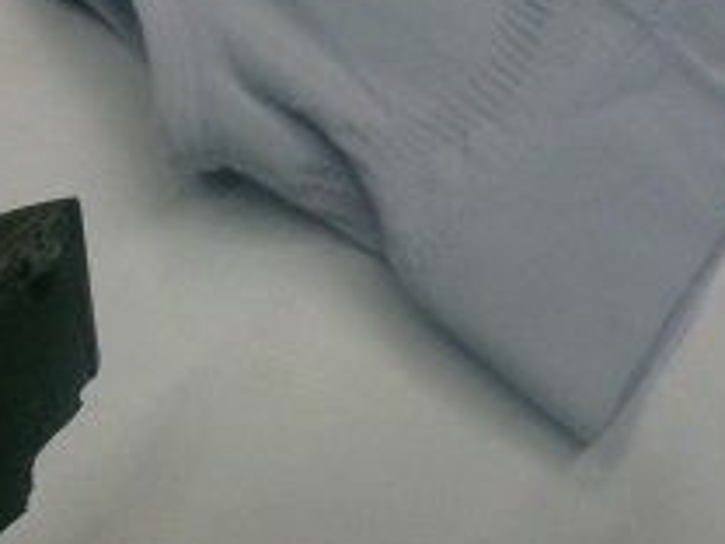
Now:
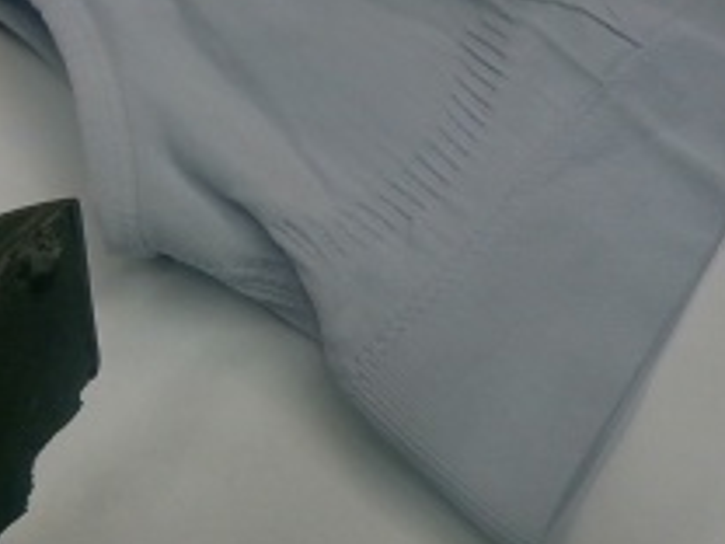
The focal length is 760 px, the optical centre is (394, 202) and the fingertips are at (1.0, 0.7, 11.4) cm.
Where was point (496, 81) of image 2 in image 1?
[544, 19]
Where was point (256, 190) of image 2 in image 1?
[317, 101]
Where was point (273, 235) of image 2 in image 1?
[335, 140]
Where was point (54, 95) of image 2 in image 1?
[110, 52]
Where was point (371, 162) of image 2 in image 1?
[425, 84]
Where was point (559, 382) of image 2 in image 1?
[617, 283]
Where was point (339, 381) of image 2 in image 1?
[400, 274]
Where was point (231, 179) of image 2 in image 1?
[293, 92]
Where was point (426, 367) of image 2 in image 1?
[486, 264]
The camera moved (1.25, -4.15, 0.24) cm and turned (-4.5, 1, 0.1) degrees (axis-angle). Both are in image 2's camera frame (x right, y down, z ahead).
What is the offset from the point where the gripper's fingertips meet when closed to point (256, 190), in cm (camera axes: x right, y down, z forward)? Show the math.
In image 1: (317, 101)
Lens distortion: small
Without the rotation = (317, 101) rotated by (4.5, -1, -0.1) degrees = (302, 39)
Shift in y = 39 − 190 = -151 px
Pixels from centre = 39 − 202 = -163 px
Depth = (focal length × move down − pixels from centre × move ahead) / shift = (760 × (-4.15) − (-163) × 0.24) / (-151) = (-3154 − (-39.12)) / (-151) = -3114.88 / (-151) = 20.6 cm
Right of the camera = (x − centre x) × depth / focal length = (256 − 394) × 20.6 / 760 = -3.7 cm
Down from the camera = (y − centre y) × depth / focal length = (190 − 202) × 20.6 / 760 = -0.3 cm
From the fingertips = (right, down, depth) − fingertips = (-3.7, -0.3, 20.6) − (1.0, 0.7, 11.4) = (-4.7, -1.0, 9.2) cm
Would the fingertips close on that exact spot? no
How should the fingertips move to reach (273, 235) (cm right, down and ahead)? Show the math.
In image 1: (335, 140)
Lens distortion: small
Without the rotation = (335, 140) rotated by (4.5, -1, -0.1) degrees = (321, 79)
Shift in y = 79 − 235 = -156 px
Pixels from centre = 79 − 202 = -123 px
Depth = (focal length × move down − pixels from centre × move ahead) / shift = (760 × (-4.15) − (-123) × 0.24) / (-156) = (-3154 − (-29.52)) / (-156) = -3124.48 / (-156) = 20.0 cm
Right of the camera = (x − centre x) × depth / focal length = (273 − 394) × 20.0 / 760 = -3.2 cm
Down from the camera = (y − centre y) × depth / focal length = (235 − 202) × 20.0 / 760 = 0.9 cm
From the fingertips = (right, down, depth) − fingertips = (-3.2, 0.9, 20.0) − (1.0, 0.7, 11.4) = (-4.2, 0.2, 8.6) cm
Would the fingertips close on that exact spot? no
